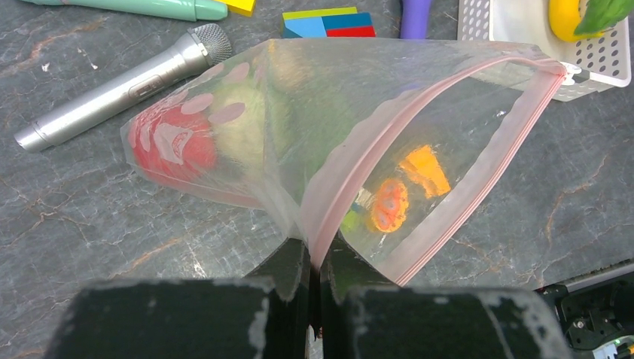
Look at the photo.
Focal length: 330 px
The depth of the spot at 16,188 is 13.1 in.
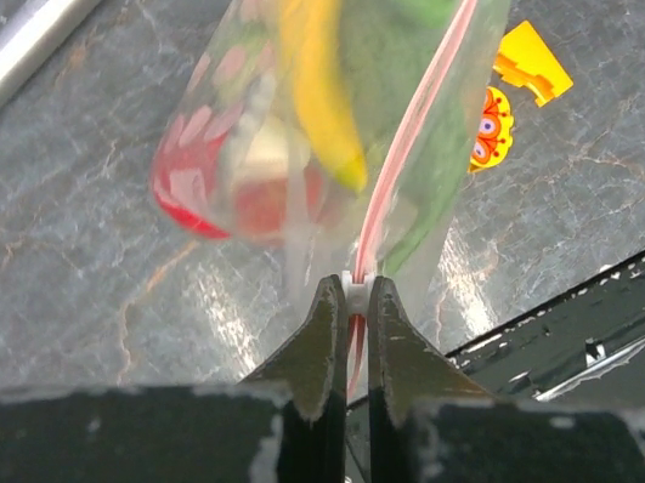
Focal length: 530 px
The depth of the spot at 530,131 is 16.8 in.
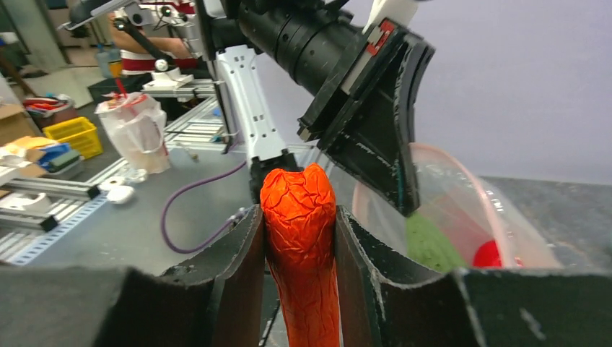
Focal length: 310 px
The depth of the spot at 55,211 is 26.3 in.
